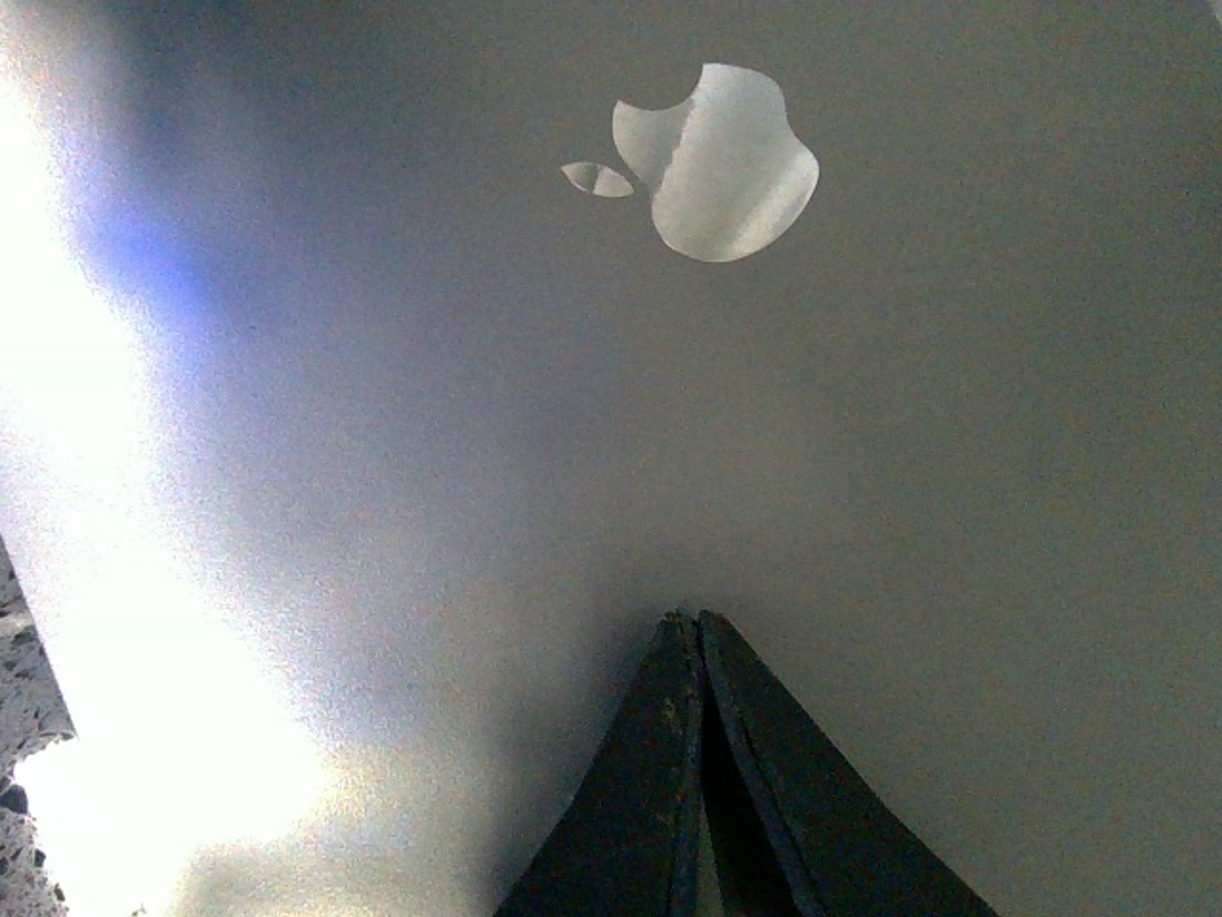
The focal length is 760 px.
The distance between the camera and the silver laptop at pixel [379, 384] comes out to 10.1 centimetres.
